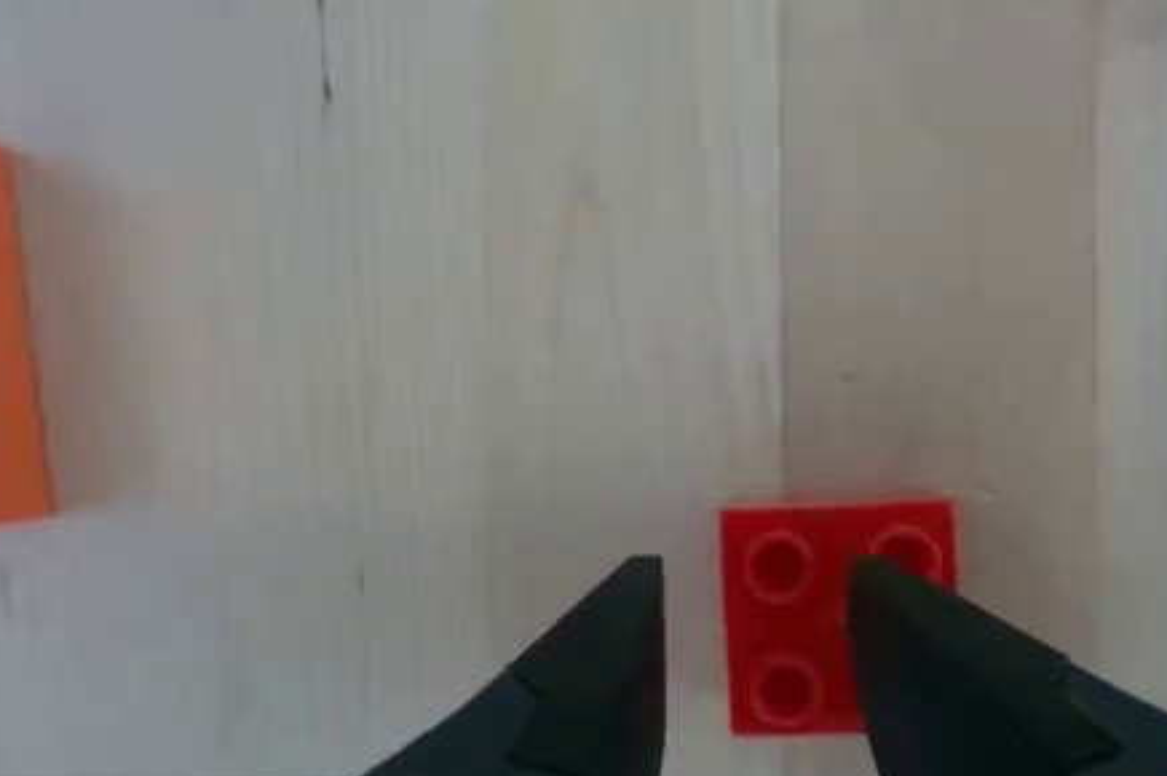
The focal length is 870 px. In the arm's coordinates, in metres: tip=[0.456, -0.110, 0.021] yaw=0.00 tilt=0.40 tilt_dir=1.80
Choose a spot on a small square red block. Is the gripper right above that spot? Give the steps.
Small square red block: pixel (839, 614)
Going straight down, the gripper lands at: (763, 597)
Offset right in the image ≈ 0.010 m
Offset up in the image ≈ -0.002 m
Image right, in the arm's axes = (cos(yaw), sin(yaw)) = (cos(0.00), sin(0.00)) = (1.000, 0.000)
Image up, in the arm's axes = (-sin(yaw), cos(yaw)) = (0.000, 1.000)
Move = offset right · image right + offset up · image up = 0.010 · (1.000, 0.000) + (-0.002) · (0.000, 1.000) = (0.010, -0.002) m
Target = tip + move = (0.456, -0.110) + (0.010, -0.002) = (0.466, -0.112) m
Distance to move = √(0.010² + (-0.002)²) = 0.010 m
Lined up (within 0.02 m)? 0.010 < 0.02, so yes
